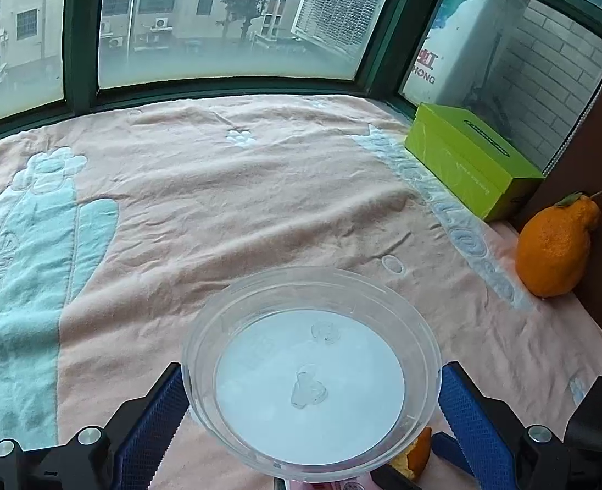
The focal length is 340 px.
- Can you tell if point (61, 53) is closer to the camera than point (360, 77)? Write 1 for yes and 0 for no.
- 1
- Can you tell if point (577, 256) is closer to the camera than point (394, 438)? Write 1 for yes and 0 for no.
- 0
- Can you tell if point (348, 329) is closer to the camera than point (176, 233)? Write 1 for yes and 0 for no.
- 1
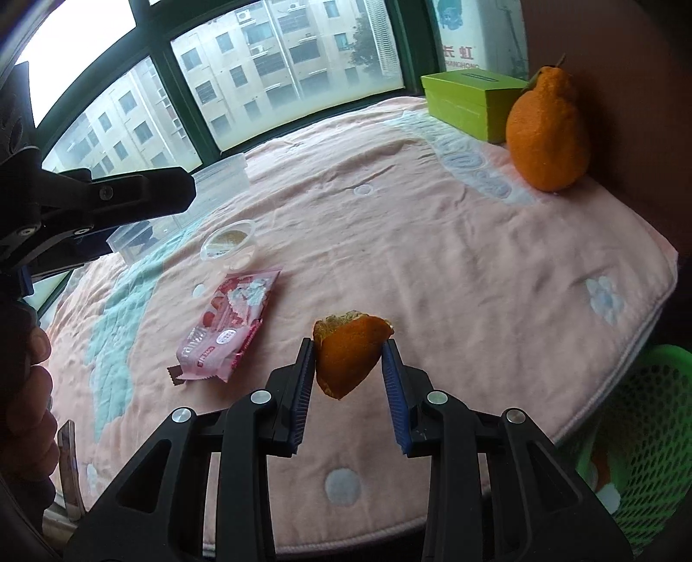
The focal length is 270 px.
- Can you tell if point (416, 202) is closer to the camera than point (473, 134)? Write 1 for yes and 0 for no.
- 1
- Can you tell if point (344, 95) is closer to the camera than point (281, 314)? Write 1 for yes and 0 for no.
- 0
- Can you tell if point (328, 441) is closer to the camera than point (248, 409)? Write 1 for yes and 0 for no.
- 0
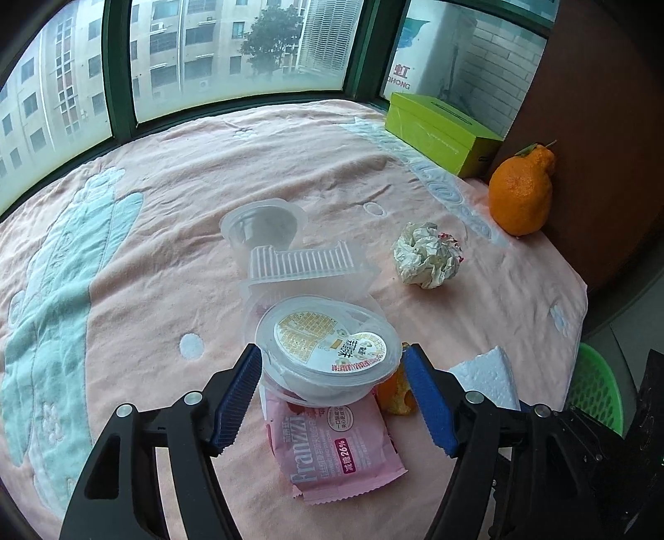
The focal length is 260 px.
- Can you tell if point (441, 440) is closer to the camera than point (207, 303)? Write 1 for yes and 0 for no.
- 1
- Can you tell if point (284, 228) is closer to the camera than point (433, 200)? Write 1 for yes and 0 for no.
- 1
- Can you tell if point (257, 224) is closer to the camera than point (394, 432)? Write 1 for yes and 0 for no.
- 0
